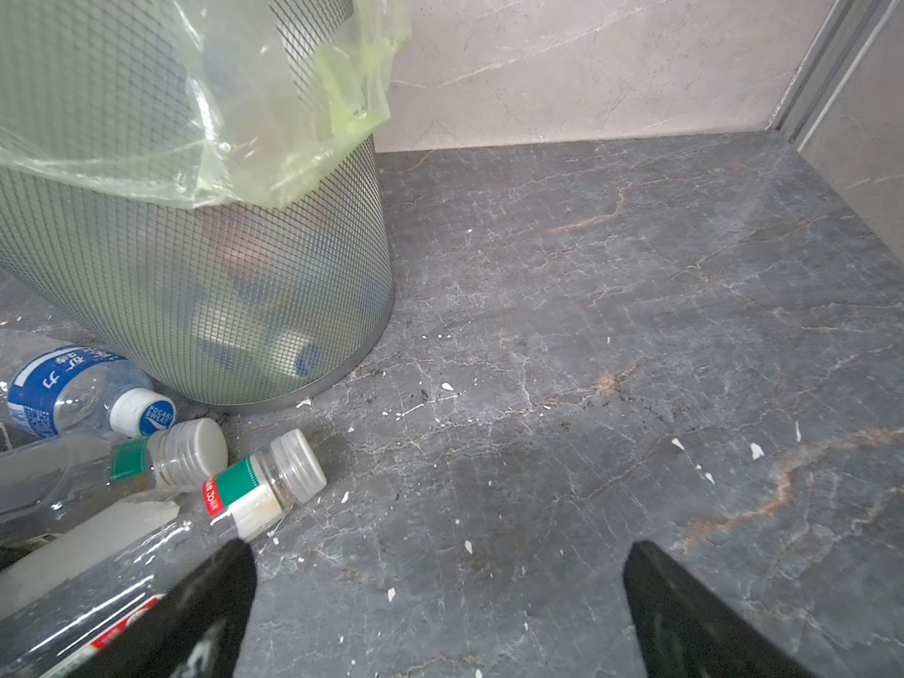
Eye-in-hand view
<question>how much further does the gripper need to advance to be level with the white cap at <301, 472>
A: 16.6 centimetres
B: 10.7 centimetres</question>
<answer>B</answer>
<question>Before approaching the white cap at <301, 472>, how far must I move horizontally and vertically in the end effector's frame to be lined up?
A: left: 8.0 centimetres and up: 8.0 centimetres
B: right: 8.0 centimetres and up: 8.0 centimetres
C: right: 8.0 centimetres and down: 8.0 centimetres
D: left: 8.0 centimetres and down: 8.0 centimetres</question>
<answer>D</answer>
